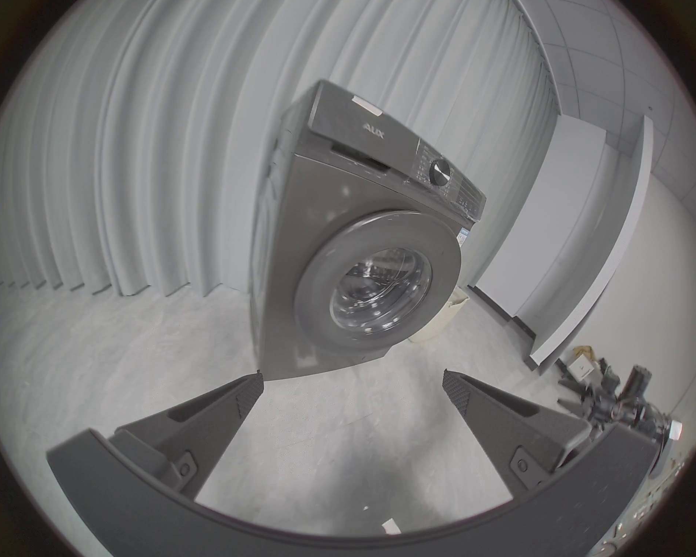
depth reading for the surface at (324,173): 28.2 cm
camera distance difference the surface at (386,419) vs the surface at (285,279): 26.5 cm
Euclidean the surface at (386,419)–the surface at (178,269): 112.6 cm
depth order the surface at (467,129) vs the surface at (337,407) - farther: the surface at (467,129)
